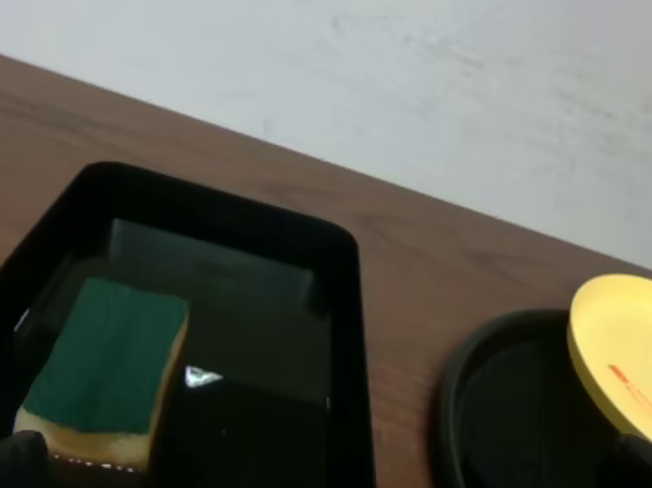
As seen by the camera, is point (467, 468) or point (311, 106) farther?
point (311, 106)

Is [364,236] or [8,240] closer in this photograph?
[8,240]

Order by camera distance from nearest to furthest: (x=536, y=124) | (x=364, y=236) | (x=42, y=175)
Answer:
(x=42, y=175), (x=364, y=236), (x=536, y=124)

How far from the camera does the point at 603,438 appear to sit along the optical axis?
1.239 feet

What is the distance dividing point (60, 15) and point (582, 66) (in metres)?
0.50

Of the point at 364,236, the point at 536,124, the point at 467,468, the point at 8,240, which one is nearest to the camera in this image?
the point at 467,468

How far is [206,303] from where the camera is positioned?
36.8cm

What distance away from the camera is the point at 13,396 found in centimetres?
27.1

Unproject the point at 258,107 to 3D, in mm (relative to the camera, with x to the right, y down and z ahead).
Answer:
(-68, -137, 600)

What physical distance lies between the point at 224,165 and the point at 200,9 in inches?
5.87

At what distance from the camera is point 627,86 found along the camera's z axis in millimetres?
559

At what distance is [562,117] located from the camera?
22.82 inches

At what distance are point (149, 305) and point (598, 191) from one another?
497mm

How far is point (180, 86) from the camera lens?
594 millimetres

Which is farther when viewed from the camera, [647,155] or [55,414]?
[647,155]

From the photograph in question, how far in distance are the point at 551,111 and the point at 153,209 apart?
1.288 ft

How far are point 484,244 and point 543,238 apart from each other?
101 millimetres

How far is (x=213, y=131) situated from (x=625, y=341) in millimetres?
421

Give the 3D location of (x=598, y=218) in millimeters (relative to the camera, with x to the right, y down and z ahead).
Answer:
(294, -27, 636)

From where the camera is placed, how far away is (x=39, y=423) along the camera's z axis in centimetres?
24.0

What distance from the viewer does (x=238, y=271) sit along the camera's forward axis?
16.11 inches

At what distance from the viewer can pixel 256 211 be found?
0.41 meters

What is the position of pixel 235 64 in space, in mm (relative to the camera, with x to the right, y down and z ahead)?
(-88, -175, 578)
